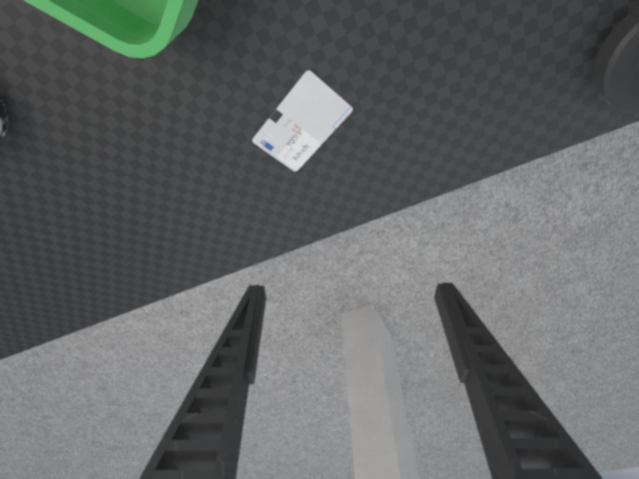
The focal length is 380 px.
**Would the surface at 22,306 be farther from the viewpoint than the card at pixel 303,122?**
yes

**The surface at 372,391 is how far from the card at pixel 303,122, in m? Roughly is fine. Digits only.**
1.3

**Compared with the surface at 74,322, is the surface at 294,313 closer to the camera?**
no

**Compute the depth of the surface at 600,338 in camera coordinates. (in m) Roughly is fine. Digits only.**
1.9

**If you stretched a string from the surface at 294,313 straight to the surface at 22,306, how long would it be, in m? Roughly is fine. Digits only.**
1.3

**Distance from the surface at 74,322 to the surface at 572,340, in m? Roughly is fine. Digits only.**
2.2

